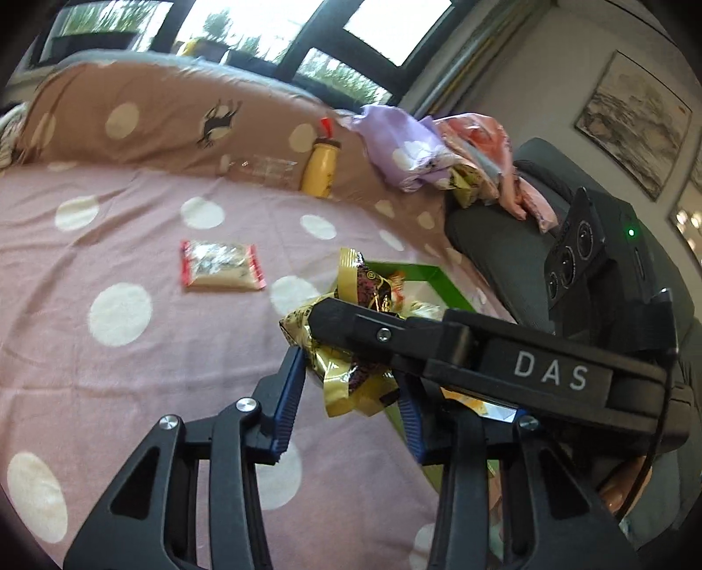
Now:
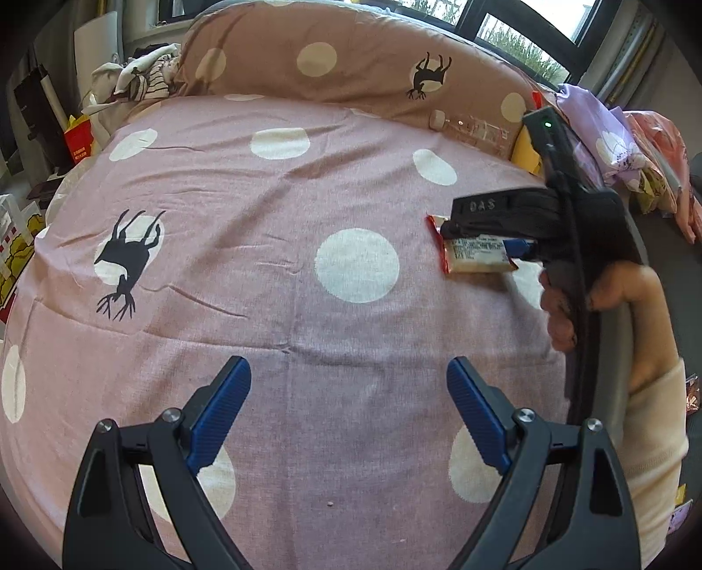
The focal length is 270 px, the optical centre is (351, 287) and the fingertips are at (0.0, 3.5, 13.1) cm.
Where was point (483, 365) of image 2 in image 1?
[228, 384]
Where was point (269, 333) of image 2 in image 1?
[61, 377]
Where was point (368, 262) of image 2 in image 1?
[127, 311]
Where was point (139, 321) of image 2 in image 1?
out of view
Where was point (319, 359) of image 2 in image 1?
[93, 393]
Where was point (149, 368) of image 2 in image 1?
out of view
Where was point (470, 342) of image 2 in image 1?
[216, 365]
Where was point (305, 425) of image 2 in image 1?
[92, 447]
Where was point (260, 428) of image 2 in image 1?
[66, 452]
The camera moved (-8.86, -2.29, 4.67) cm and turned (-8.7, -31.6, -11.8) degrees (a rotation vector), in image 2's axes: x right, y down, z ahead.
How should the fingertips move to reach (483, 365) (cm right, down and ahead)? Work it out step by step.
Match in image 1: (228, 384)
Lens distortion: too large to triangulate
Estimated depth ≈ 18.2 cm
Right of the camera ≈ 10.0 cm
Down from the camera ≈ 6.0 cm
From the fingertips = (right, down, depth) - fingertips = (10.0, 6.0, 18.2) - (0.0, 3.5, 13.1) = (10.0, 2.5, 5.1) cm
If I closed now, would that point be between the fingertips? no
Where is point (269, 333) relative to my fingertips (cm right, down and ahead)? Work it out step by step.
Match in image 1: (61, 377)
Lens distortion: too large to triangulate
Estimated depth ≈ 16.2 cm
Right of the camera ≈ -5.2 cm
Down from the camera ≈ 2.9 cm
From the fingertips = (right, down, depth) - fingertips = (-5.2, 2.9, 16.2) - (0.0, 3.5, 13.1) = (-5.2, -0.6, 3.1) cm
If I closed now, would that point be between the fingertips? no
